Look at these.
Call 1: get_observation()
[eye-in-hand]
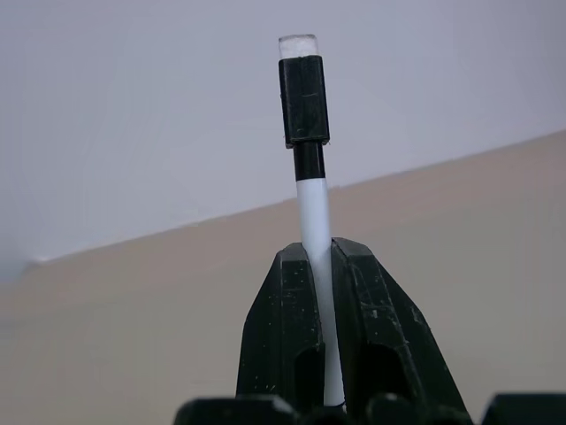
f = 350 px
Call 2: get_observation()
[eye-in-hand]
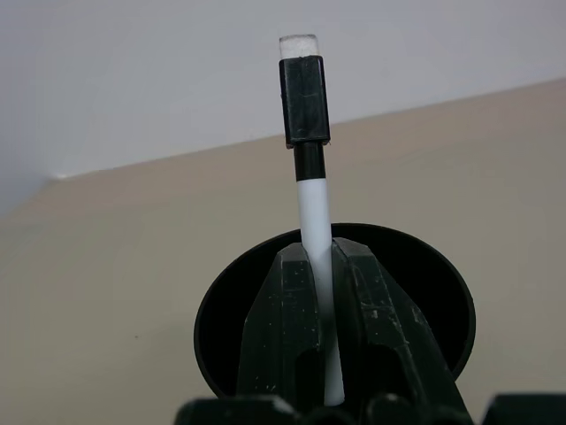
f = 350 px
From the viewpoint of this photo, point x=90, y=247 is 412 mm away.
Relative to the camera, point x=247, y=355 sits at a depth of 61 mm.
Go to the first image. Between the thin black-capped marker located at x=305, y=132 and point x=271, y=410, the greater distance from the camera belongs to the thin black-capped marker located at x=305, y=132.
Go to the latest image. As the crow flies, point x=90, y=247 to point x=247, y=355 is 415 mm.
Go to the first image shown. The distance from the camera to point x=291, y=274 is 76 mm.
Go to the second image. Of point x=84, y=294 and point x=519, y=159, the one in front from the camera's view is point x=84, y=294.
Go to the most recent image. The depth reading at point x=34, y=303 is 336 mm.
